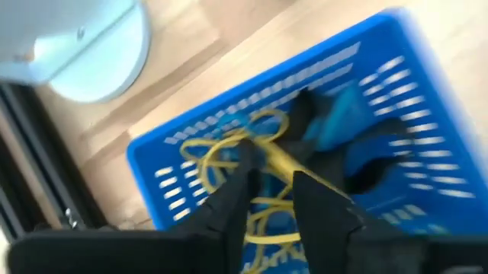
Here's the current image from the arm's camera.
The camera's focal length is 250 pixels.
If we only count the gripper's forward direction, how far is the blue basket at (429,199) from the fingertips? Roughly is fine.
Roughly 1 in.
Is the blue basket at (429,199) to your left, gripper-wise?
No.
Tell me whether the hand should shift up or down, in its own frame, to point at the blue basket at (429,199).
Down.
